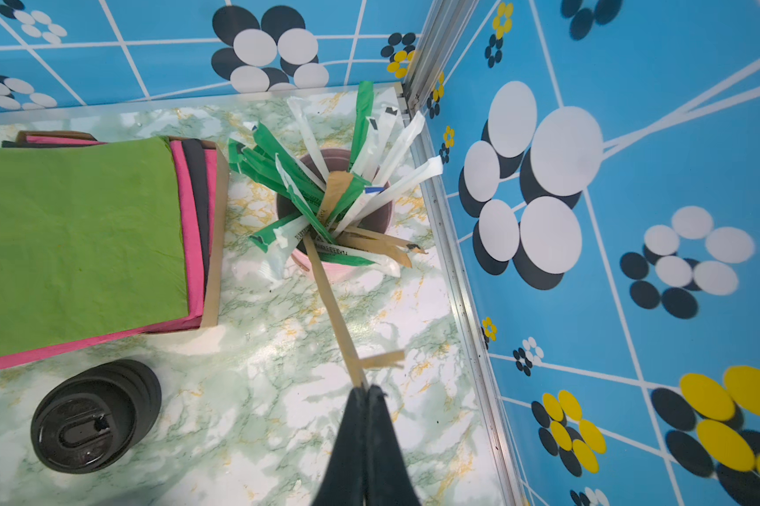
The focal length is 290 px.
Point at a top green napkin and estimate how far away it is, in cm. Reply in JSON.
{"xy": [67, 267], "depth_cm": 29.6}
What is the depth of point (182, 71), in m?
0.405
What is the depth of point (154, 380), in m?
0.331
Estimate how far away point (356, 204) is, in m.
0.210
